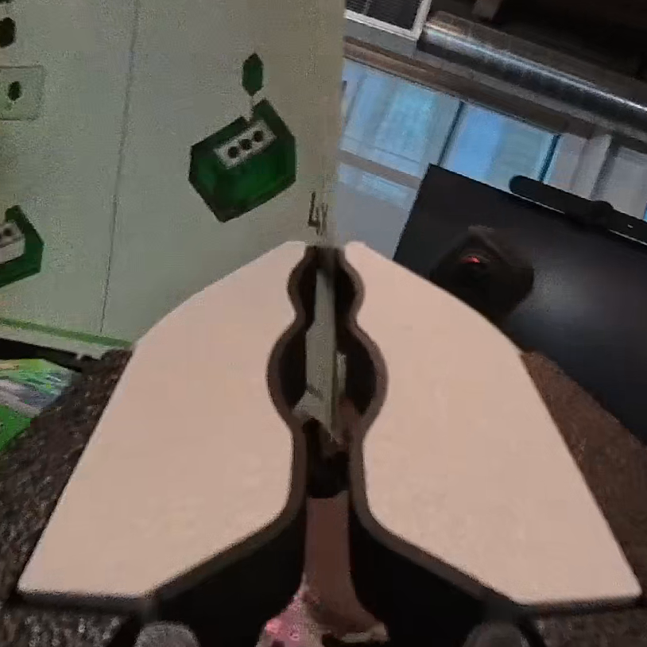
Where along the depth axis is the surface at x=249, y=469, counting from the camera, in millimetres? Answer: 78mm
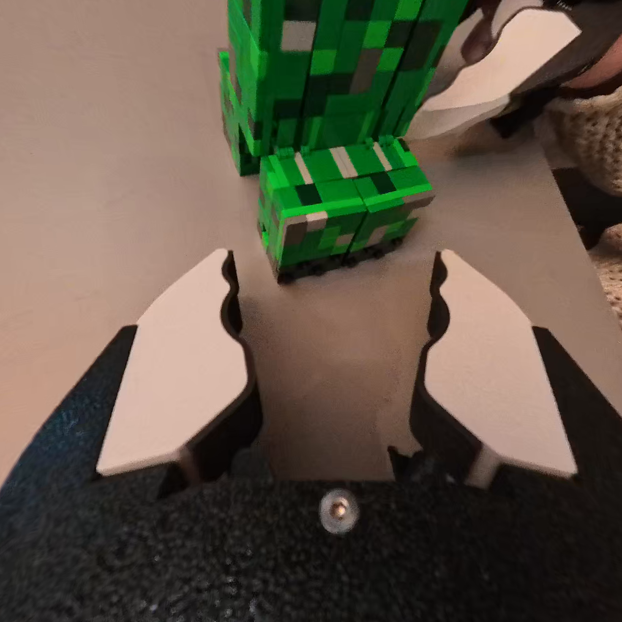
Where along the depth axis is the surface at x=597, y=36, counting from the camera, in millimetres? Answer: 133mm
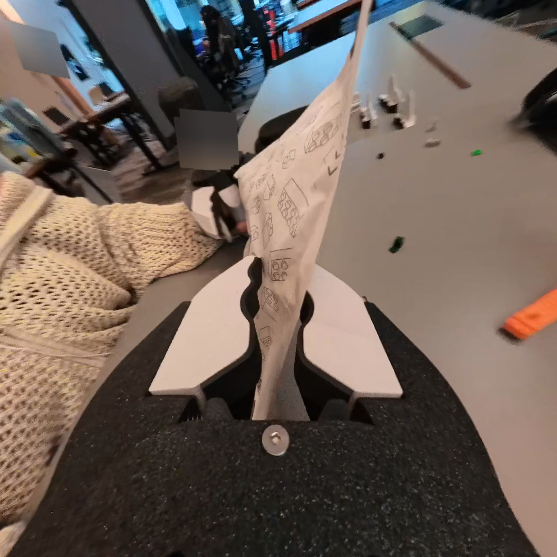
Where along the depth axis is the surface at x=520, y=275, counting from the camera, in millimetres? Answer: 210mm
